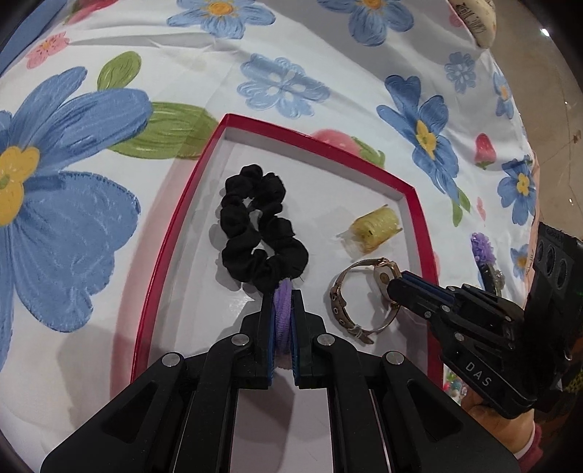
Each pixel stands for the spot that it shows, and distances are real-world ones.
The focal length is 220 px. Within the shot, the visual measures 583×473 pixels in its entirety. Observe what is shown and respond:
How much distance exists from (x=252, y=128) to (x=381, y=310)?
0.188 m

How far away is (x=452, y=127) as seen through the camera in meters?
0.367

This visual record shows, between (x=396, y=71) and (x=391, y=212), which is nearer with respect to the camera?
(x=391, y=212)

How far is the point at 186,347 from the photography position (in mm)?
104

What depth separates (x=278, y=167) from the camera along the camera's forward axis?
185mm

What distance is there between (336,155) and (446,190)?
294mm

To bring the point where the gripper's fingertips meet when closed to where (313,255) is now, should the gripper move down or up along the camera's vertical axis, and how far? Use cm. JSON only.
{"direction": "up", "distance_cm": 2.3}

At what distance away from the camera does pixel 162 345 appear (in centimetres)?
9.7

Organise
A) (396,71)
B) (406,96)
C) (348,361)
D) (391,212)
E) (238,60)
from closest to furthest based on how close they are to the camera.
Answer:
1. (348,361)
2. (391,212)
3. (238,60)
4. (396,71)
5. (406,96)

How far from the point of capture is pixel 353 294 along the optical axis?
161mm

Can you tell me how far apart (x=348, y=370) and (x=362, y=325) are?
0.102 meters

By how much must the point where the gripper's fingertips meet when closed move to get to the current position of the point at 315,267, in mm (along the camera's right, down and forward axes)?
(25, -15, 29)

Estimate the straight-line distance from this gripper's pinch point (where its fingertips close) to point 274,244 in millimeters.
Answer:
34

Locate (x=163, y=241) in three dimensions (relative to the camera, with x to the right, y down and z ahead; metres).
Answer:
(-0.060, 0.001, 0.105)

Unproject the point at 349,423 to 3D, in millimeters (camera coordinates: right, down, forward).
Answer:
(17, 47, 40)

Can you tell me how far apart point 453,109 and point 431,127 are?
93 millimetres

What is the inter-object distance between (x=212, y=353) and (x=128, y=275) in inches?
2.88

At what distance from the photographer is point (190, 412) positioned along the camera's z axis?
43 millimetres

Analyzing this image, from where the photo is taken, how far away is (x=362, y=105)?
0.266 metres

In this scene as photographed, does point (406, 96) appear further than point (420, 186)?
Yes

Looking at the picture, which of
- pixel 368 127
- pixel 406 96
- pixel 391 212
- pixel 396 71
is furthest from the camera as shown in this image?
pixel 406 96

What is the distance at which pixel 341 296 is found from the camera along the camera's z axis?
0.484ft

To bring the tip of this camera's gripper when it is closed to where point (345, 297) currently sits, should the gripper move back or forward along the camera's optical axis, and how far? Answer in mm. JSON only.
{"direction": "forward", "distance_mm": 26}

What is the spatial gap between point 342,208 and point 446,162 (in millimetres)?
388

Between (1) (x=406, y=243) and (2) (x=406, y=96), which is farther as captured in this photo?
(2) (x=406, y=96)

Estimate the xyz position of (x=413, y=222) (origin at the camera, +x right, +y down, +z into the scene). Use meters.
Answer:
(0.141, -0.018, 0.208)

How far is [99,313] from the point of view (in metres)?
0.088
